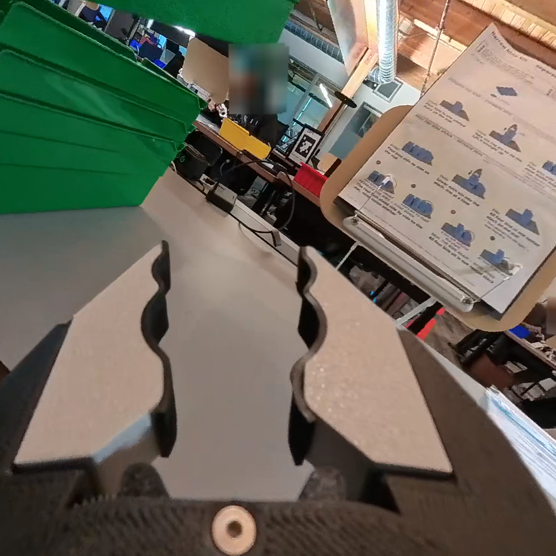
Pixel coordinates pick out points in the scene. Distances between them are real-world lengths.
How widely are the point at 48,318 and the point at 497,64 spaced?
0.78 metres

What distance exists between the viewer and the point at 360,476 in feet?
0.22

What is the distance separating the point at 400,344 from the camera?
0.09 meters

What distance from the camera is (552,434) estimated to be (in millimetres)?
2482

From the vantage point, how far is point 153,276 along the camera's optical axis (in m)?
0.11

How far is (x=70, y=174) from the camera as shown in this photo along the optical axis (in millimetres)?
316

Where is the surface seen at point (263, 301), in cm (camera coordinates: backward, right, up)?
(-47.8, -2.3, -3.1)

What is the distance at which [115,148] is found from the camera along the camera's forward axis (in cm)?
34.4

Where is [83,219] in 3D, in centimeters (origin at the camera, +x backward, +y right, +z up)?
(-35.7, -20.5, 6.1)

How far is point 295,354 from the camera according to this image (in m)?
0.41

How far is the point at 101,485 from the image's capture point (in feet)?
0.20

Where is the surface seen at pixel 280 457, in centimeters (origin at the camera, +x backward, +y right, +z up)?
(-26.1, -0.1, -12.8)

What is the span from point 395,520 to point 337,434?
0.02m

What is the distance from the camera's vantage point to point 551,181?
592 mm
